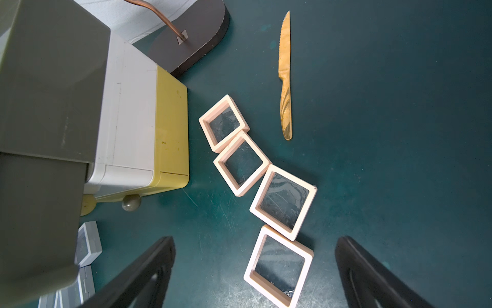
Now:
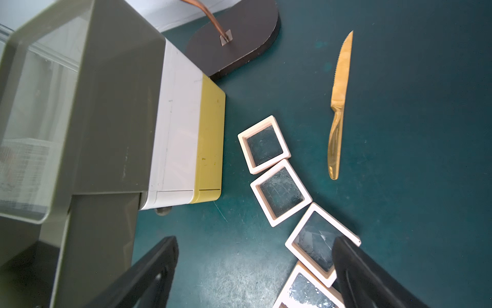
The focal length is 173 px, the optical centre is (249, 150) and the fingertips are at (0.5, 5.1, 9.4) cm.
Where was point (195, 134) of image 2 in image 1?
[152, 119]
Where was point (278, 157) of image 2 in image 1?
[236, 130]
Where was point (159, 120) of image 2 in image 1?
[106, 99]
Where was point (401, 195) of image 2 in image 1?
[348, 141]
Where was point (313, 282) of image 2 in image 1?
[279, 239]
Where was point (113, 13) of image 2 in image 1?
out of view
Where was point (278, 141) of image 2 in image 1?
[235, 116]
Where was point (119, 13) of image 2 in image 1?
out of view
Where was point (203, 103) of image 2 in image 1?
[159, 91]
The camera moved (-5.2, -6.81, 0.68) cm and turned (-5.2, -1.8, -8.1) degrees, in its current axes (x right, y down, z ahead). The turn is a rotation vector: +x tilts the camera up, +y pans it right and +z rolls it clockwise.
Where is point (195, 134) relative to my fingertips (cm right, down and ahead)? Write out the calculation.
Match in image 1: (152, 119)
Lens distortion: small
Without the rotation = (152, 119) rotated by (5.2, 1.8, 8.1) degrees = (163, 90)
Shift in y = 90 - 134 = -44 px
Pixels from centre = 90 - 150 = -60 px
Depth = (focal length * move down - pixels from centre * move ahead) / shift = (173 * (-6.81) - (-60) * 0.68) / (-44) = (-1178.13 - (-40.8)) / (-44) = -1137.33 / (-44) = 25.8 cm
Right of the camera ≈ -8.0 cm
Down from the camera ≈ -2.2 cm
From the fingertips = (right, down, depth) - fingertips = (-8.0, -2.2, 25.8) - (0.5, 5.1, 9.4) = (-8.5, -7.3, 16.4) cm
Would the fingertips close on that exact spot? no
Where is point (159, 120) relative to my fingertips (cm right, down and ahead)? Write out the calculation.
Match in image 1: (106, 99)
Lens distortion: small
Without the rotation = (106, 99) rotated by (5.2, 1.8, 8.1) degrees = (120, 63)
Shift in y = 63 - 120 = -57 px
Pixels from centre = 63 - 150 = -87 px
Depth = (focal length * move down - pixels from centre * move ahead) / shift = (173 * (-6.81) - (-87) * 0.68) / (-57) = (-1178.13 - (-59.16)) / (-57) = -1118.97 / (-57) = 19.6 cm
Right of the camera ≈ -10.2 cm
Down from the camera ≈ -3.2 cm
From the fingertips = (right, down, depth) - fingertips = (-10.2, -3.2, 19.6) - (0.5, 5.1, 9.4) = (-10.7, -8.3, 10.2) cm
Would the fingertips close on that exact spot? no
